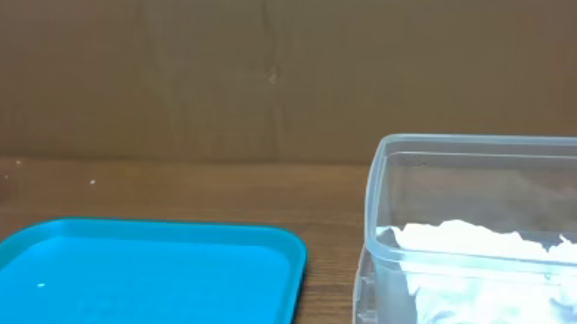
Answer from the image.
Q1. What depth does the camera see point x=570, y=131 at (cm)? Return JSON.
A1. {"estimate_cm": 56.3}

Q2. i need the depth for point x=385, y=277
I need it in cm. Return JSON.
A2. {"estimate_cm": 28.0}

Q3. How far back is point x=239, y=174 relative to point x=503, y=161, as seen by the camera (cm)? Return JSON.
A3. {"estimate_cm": 22.8}

